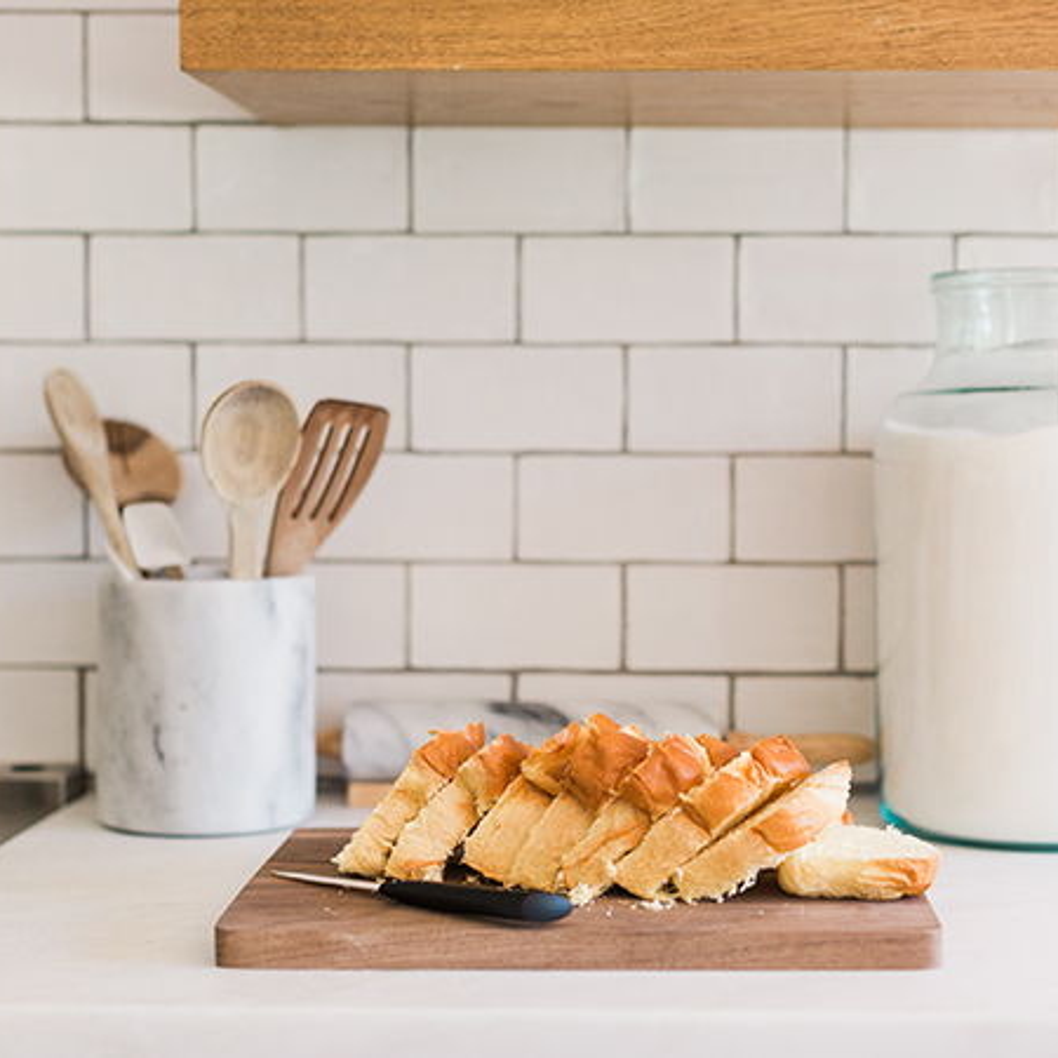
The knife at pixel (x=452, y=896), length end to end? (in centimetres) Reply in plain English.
It's 16 cm long.
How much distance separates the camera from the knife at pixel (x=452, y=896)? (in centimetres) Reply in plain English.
Roughly 108 cm from the viewpoint.
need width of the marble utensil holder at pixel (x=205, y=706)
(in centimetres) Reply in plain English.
Looks like 14 cm.
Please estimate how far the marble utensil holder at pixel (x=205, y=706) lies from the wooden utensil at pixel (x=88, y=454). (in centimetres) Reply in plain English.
It's about 20 cm.
